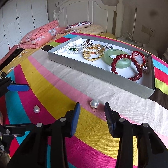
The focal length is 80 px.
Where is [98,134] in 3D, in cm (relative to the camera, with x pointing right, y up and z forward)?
(2.0, -7.4, 9.9)

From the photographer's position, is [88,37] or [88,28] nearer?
[88,37]

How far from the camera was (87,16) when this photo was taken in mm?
913

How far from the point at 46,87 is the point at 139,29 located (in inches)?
43.20

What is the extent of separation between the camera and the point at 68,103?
13.8 cm

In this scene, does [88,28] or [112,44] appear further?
[88,28]

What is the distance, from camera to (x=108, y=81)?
0.504 feet

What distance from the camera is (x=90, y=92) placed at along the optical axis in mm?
149

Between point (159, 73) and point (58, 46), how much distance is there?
1.137 ft

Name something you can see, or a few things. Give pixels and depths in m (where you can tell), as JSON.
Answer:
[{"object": "white headboard", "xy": [89, 11]}, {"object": "grey tray", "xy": [91, 72], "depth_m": 0.165}, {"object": "embroidered pillow", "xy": [78, 25], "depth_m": 0.787}, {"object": "gold bangle", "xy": [93, 55]}, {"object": "jade bangle", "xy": [109, 58]}, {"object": "folded pink quilt", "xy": [39, 36], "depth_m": 0.799}]

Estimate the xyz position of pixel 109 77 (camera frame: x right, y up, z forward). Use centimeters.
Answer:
(4.8, 1.3, 14.3)

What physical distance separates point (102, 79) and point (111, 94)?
0.039 metres

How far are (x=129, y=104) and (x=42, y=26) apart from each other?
4.421ft

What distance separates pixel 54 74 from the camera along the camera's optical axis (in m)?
0.193

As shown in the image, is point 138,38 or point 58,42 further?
point 138,38

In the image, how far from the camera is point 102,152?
79mm

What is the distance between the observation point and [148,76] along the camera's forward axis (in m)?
0.150

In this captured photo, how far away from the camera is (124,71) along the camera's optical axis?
6.89 inches
